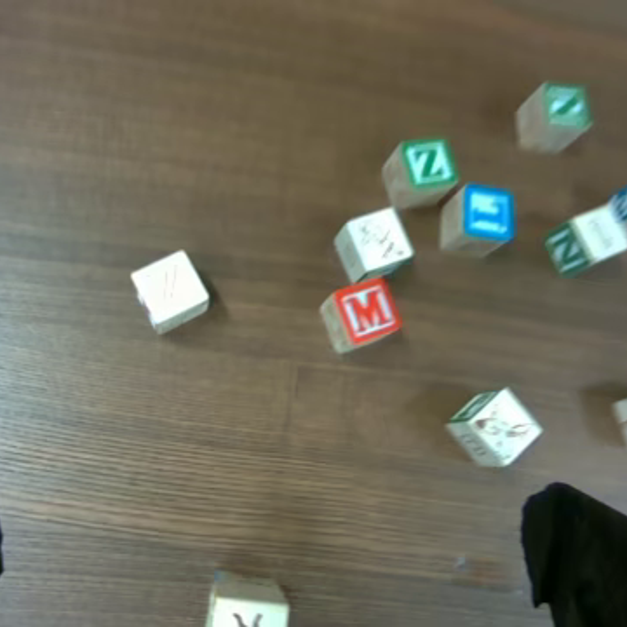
The cream cube near [371, 241] — depth in centimetres?

around 31.0 cm

the cream cube near [371, 241] how wide
(Unit: centimetres)

around 3.9 cm

From the camera, how far is the pale wooden cube near [492, 427] in centimetres?

around 29.4 cm

